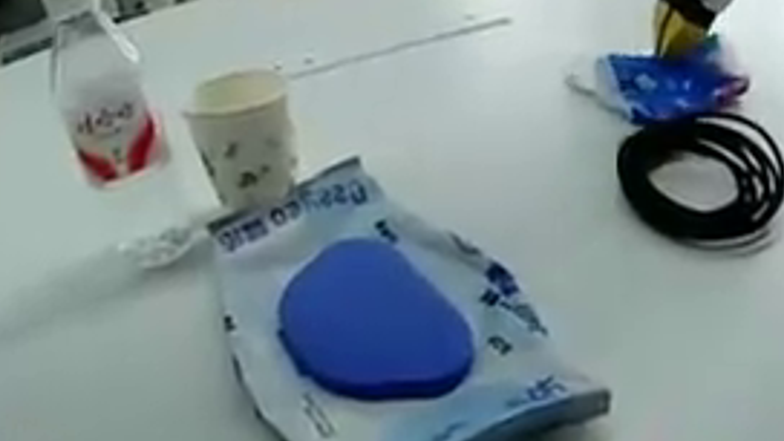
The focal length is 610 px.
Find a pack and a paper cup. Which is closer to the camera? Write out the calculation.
Pack: at (678, 82), depth ≈ 40.8 cm
Paper cup: at (240, 131), depth ≈ 32.7 cm
Depths: 32.7 < 40.8
Answer: paper cup
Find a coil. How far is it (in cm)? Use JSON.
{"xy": [701, 174], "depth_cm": 33.3}
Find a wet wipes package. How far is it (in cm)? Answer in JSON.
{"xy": [393, 344], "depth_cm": 25.4}
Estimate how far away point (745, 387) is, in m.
0.206
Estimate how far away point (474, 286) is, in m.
0.284
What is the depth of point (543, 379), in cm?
22.1
